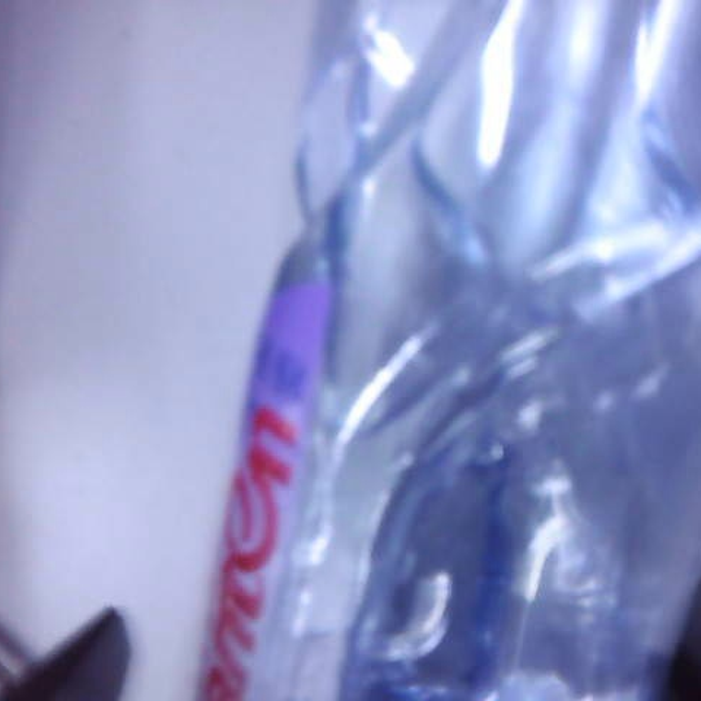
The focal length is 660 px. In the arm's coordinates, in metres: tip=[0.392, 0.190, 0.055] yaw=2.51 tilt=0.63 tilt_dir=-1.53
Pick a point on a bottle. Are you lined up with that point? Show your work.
Bottle: at (541, 281)
Spot straight below the gripper: (445, 551)
Gap right in the picture ≈ 0.018 m
Gap up in the picture ≈ 0.048 m
Picture right, in the arm's axes = (cos(yaw), sin(yaw)) = (cos(2.51), sin(2.51)) = (-0.807, 0.590)
Picture up, in the arm's axes = (-sin(yaw), cos(yaw)) = (-0.590, -0.807)
Move = gap right × picture right + gap up × picture up = 0.018 × (-0.807, 0.590) + 0.048 × (-0.590, -0.807) = (-0.043, -0.028) m
Goal = tip + move = (0.392, 0.190) + (-0.043, -0.028) = (0.349, 0.162) m
Length of the move = √((-0.043)² + (-0.028)²) = 0.051 m
Lined up (within 0.02 m)? 0.051 ≥ 0.02, so no
